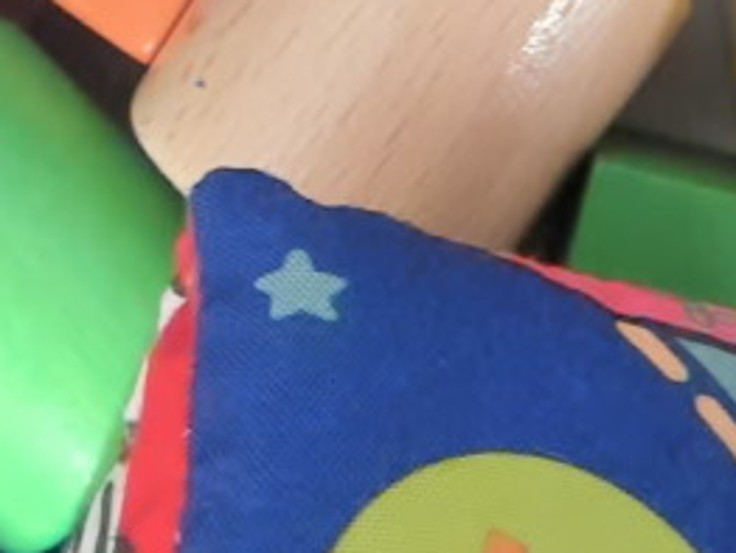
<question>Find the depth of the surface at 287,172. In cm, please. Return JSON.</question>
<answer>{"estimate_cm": 14.6}</answer>
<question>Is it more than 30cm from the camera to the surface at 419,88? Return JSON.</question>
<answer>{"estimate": false}</answer>
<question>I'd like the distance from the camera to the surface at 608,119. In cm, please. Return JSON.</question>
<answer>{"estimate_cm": 15.0}</answer>
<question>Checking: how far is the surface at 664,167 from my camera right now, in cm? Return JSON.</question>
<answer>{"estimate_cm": 15.0}</answer>
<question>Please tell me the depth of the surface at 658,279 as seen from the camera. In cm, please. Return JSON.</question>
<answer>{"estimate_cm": 14.8}</answer>
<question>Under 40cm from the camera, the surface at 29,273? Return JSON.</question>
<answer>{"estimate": true}</answer>
